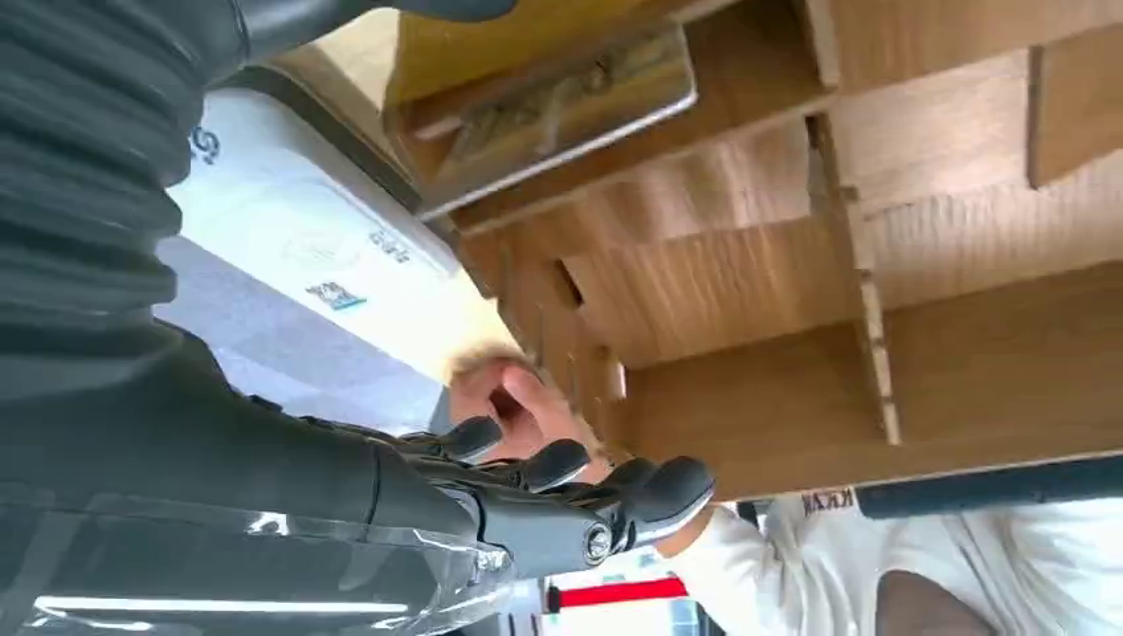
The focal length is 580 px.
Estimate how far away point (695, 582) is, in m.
0.742
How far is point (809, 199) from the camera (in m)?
0.163
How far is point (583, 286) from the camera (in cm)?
22.5
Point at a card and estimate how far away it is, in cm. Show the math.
Position in the image: (556, 97)
Edge pixels: (438, 170), (690, 56)
Size in pixels = √((690 - 438)² + (170 - 56)²) = 277 px
Physical size ≈ 5.5 cm
Depth = focal length × physical size / size in pixels = 580 × 5.5 / 277 = 11.5 cm
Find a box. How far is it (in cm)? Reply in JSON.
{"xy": [821, 333], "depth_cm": 22.2}
